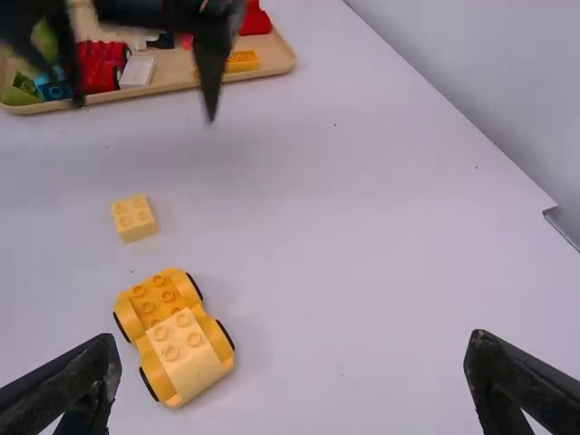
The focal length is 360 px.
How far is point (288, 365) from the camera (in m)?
0.27
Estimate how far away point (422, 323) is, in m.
0.29
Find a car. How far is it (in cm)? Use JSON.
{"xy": [174, 336], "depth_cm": 23.3}
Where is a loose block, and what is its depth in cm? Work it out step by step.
Pixel: (135, 218)
Opposite edges: (115, 224), (153, 212)
Span in pixels = √((153 − 115)² + (224 − 212)²) = 40 px
Physical span ≈ 3.3 cm
Distance from the camera = focal length × physical span / span in pixels = 360 × 3.3 / 40 = 29.7 cm
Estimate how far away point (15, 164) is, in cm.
36.5
